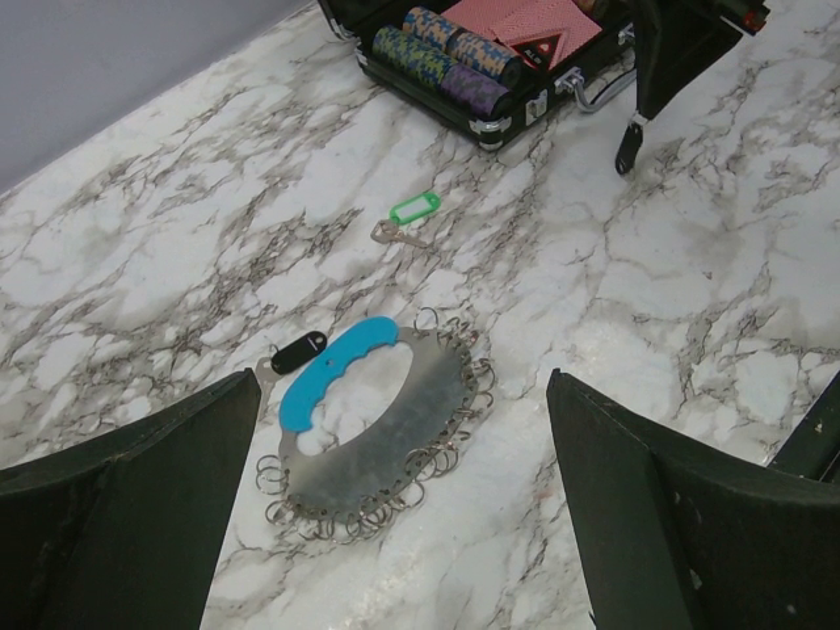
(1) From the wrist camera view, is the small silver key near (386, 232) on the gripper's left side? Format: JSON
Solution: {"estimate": true}
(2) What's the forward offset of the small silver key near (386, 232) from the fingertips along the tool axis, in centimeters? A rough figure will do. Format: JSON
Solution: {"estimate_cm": 28}
